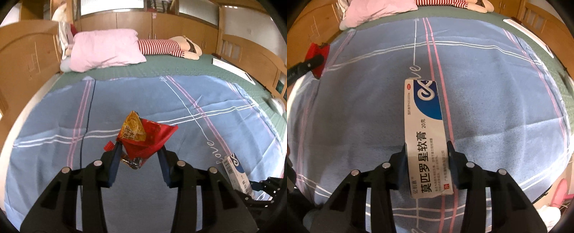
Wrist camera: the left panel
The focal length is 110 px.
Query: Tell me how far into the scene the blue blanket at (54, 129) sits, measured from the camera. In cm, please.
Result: About 23.6 centimeters.
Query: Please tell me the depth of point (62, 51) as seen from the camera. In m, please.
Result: Roughly 0.629 meters.
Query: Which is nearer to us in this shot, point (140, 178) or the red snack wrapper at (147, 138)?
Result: the red snack wrapper at (147, 138)
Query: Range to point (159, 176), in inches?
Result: Approximately 6.7 inches.
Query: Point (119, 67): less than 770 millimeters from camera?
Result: yes
